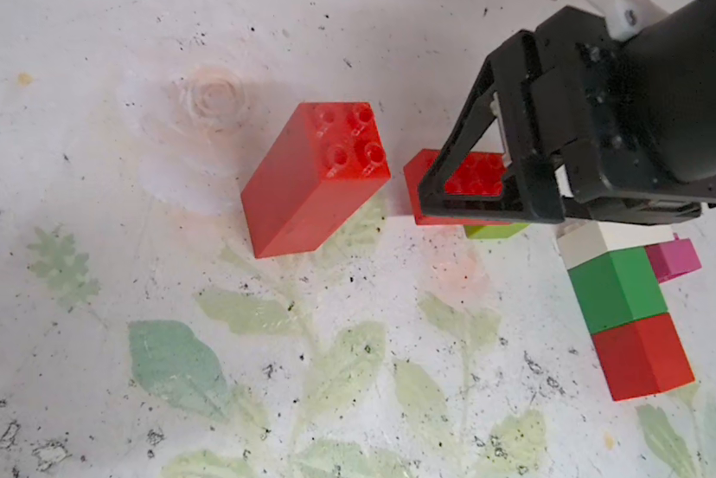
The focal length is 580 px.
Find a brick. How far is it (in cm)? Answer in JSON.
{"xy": [322, 169], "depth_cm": 21.4}
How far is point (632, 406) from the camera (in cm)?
34.7
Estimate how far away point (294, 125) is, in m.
0.226
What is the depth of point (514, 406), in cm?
31.0
